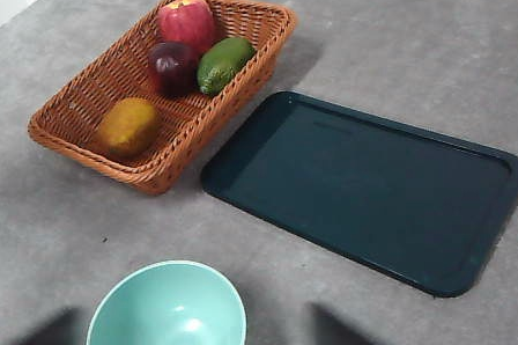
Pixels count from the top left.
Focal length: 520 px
Q1. Quick check: fingertips to the orange-brown fruit, along the approach axis, how far?
a: 1.643 meters b: 0.418 meters c: 0.829 meters
A1. b

Q2. lateral offset of the flat dark green plate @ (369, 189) from the end effector's fingertips.
a: right by 0.163 meters b: left by 0.163 meters
A2. a

Q3. Distance from the jaw tips to the flat dark green plate along the approach axis?
a: 0.680 meters b: 0.347 meters
A3. b

Q4. The orange-brown fruit sits on which side of the fingers, left or right?
a: left b: right
A4. a

